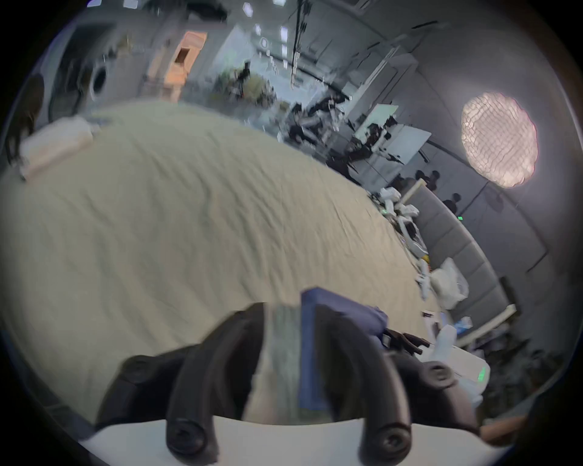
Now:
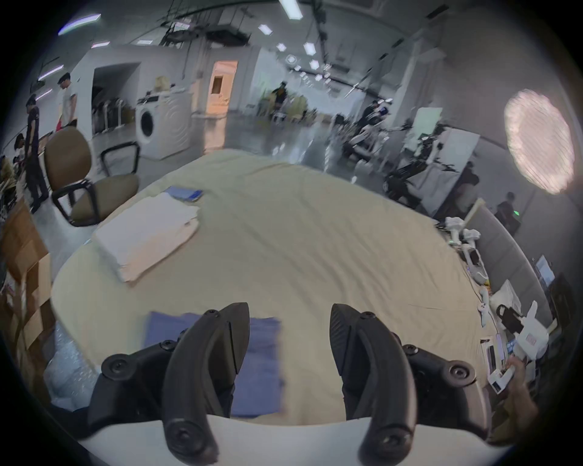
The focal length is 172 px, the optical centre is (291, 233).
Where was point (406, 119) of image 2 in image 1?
[361, 114]
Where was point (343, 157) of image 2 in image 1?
[289, 138]
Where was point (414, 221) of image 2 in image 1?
[342, 184]
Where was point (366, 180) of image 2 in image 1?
hidden
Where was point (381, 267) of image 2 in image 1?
[279, 198]
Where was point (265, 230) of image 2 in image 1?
[149, 146]
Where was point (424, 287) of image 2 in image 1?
[342, 234]
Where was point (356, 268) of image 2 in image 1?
[241, 189]
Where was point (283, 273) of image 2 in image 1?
[143, 175]
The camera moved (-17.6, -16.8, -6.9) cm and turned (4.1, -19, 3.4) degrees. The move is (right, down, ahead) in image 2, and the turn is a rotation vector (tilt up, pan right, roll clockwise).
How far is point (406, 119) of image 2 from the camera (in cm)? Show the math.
In image 1: (361, 114)
Lens distortion: too large to triangulate
Estimated depth: about 377.7 cm
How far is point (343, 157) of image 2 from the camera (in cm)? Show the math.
In image 1: (289, 138)
Lens distortion: too large to triangulate
Estimated depth: about 364.1 cm
